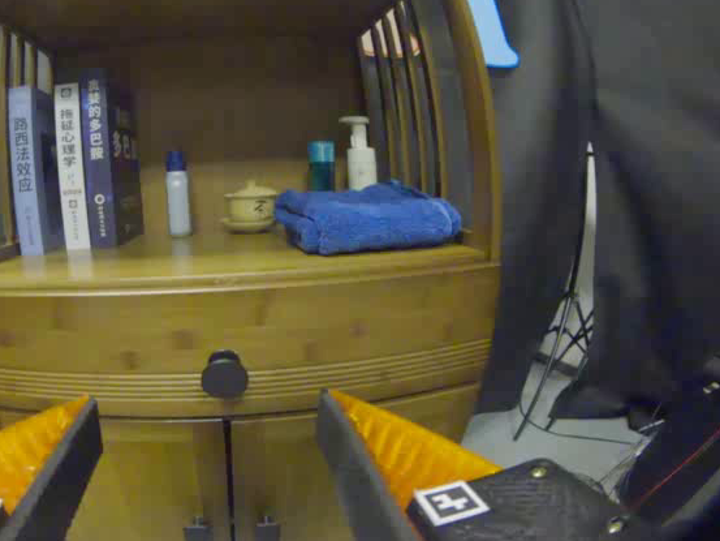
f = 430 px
Input: Depth comparison between the surface at (x=335, y=247) and the surface at (x=285, y=117): which is farther?
[A] the surface at (x=335, y=247)
[B] the surface at (x=285, y=117)
Output: B
Input: Distance, the surface at (x=435, y=231) to the surface at (x=41, y=192)?
[A] 469 mm
[B] 282 mm
Output: A
Input: Report the point-to-point distance between the surface at (x=70, y=167) and the surface at (x=285, y=117).
[A] 771 mm
[B] 364 mm
[C] 1633 mm
Output: B
Input: Check which of the surface at (x=435, y=231) and the surface at (x=146, y=129) is farther from the camera.
[A] the surface at (x=435, y=231)
[B] the surface at (x=146, y=129)
Output: B
Input: How far does the surface at (x=39, y=112) lie from the point of view of this shot?
[A] 3505 mm
[B] 809 mm
[C] 388 mm
[D] 1684 mm
Output: C
Input: Camera-to-surface at (x=70, y=167) range?
[A] 424 mm
[B] 650 mm
[C] 994 mm
[D] 277 mm
Output: A
Input: Say whether the surface at (x=41, y=192) is located less than 300 mm from the camera that shot this.
[A] No
[B] Yes
Output: A
